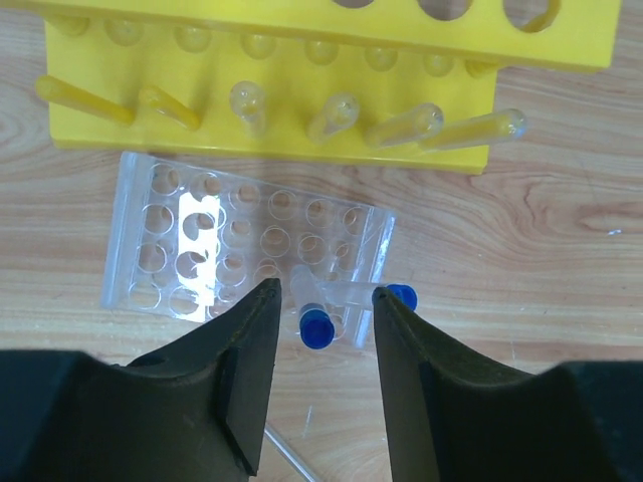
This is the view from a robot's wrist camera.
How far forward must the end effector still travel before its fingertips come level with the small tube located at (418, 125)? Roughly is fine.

2 in.

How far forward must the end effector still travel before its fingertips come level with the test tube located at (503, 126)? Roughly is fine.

2 in.

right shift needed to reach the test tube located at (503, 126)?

Yep.

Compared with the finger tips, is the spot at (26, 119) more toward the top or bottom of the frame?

Top.

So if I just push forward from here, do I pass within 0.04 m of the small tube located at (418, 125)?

Nope.

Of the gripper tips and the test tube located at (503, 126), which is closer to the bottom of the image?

The gripper tips.

